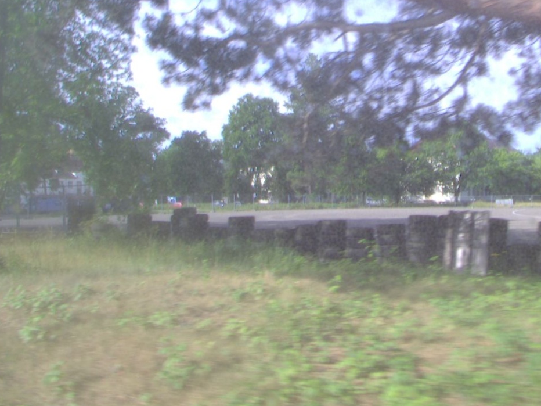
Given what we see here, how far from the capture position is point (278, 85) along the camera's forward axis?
10111 millimetres

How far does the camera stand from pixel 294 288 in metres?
7.42

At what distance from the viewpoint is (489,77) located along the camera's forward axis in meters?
10.1

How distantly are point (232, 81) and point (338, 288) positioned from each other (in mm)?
4812

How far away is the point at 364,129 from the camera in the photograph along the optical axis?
29.8 ft

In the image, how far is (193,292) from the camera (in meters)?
7.66

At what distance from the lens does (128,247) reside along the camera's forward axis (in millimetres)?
13366

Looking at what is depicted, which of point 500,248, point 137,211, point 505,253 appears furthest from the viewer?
point 137,211

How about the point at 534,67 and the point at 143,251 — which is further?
the point at 143,251

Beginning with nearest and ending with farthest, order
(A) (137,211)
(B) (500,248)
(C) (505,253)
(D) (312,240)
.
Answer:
(C) (505,253), (B) (500,248), (D) (312,240), (A) (137,211)

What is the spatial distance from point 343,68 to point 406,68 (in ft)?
3.40

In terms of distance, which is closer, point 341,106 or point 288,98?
point 341,106

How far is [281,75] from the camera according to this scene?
32.4ft

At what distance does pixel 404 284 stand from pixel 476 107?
3526mm

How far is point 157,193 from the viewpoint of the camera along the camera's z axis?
15.0 m

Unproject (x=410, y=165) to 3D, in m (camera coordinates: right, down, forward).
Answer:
(2.30, -0.58, 9.08)

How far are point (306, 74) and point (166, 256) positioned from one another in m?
4.90

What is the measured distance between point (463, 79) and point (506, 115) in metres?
1.28

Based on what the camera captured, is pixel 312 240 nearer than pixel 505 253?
No

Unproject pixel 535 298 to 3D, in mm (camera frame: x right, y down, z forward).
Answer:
(3206, 1112, 6527)

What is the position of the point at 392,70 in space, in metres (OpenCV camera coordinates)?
(1.94, -2.02, 8.83)

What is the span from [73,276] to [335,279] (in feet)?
13.4

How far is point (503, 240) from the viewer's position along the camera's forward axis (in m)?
9.91
